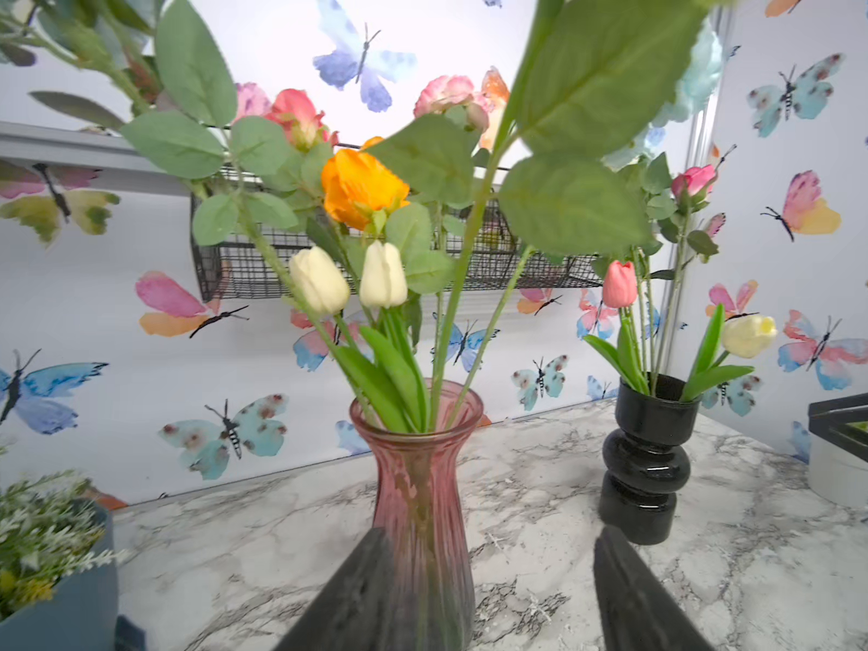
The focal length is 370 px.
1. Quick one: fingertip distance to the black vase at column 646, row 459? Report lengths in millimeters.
402 millimeters.
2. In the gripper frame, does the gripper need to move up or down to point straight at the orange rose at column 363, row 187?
Up.
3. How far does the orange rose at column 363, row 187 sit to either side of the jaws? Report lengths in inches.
Left by 3.9 inches.
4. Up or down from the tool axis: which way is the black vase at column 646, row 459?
Down.
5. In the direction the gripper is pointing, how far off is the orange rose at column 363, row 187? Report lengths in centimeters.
25.2 centimeters.
